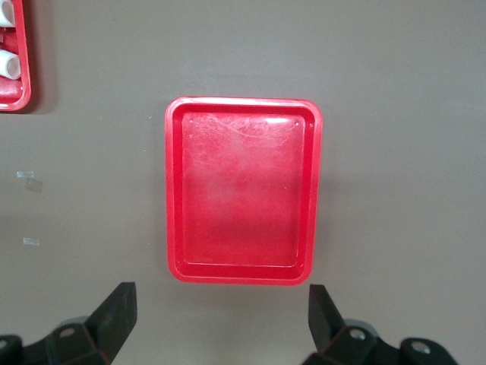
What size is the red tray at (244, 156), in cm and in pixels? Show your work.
Physical size ≈ 32.6 cm
Opposite edges: (240, 283), (244, 99)
Size in the image = √((244 - 240)² + (283 - 99)²) = 184 px
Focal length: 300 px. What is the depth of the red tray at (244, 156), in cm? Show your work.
Depth = focal length × physical size / size in the image = 300 × 32.6 / 184 = 53.2 cm
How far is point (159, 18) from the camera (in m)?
0.49
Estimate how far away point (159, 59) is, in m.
0.50
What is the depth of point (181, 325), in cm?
58.9
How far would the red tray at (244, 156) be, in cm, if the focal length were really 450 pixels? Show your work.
Depth = focal length × physical size / size in the image = 450 × 32.6 / 184 = 79.7 cm
